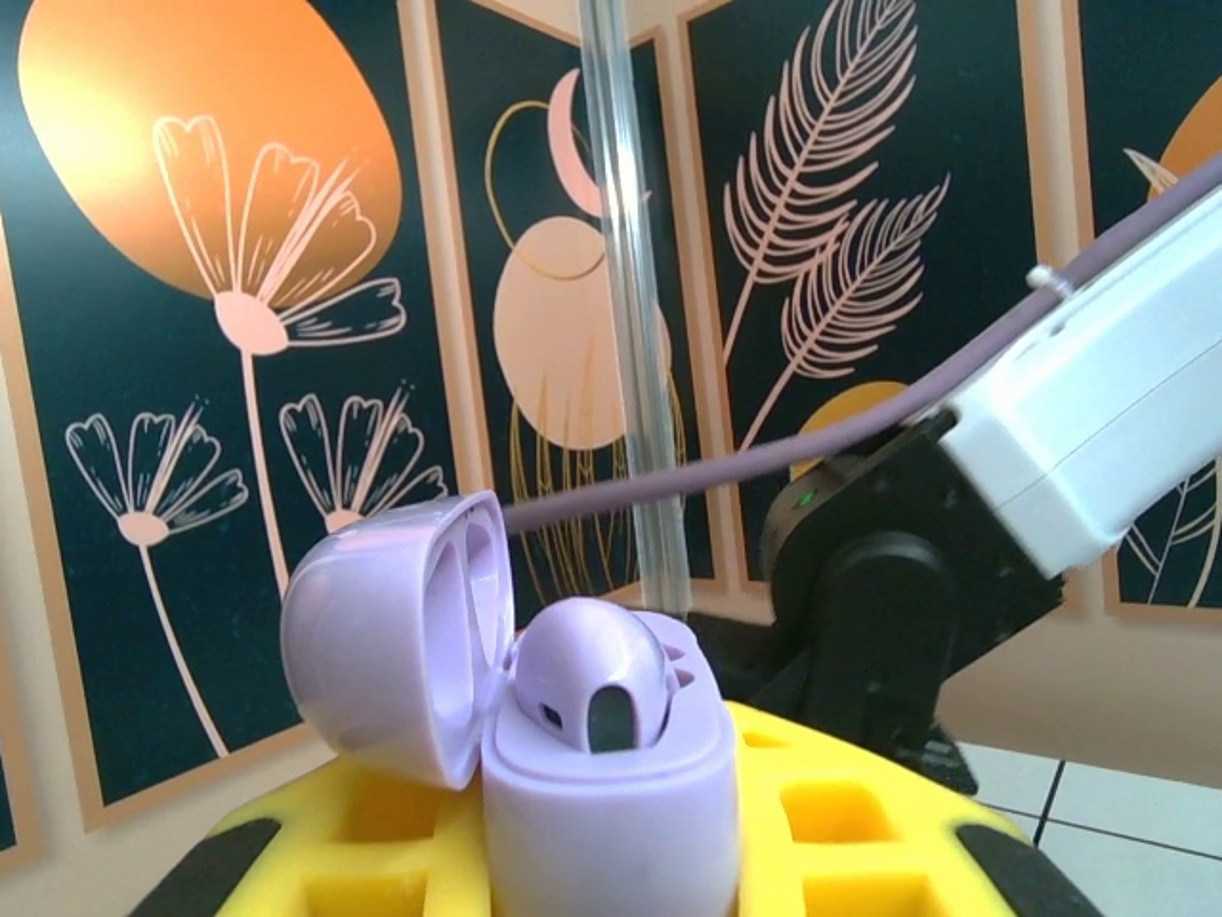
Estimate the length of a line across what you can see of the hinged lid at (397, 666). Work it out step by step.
Physical span ~ 2.5 cm
Edge pixels: (397, 511), (397, 774)
Span in pixels = 774 - 511 = 263 px
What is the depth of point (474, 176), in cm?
71.6
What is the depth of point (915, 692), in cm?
18.9
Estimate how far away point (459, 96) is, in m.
0.705
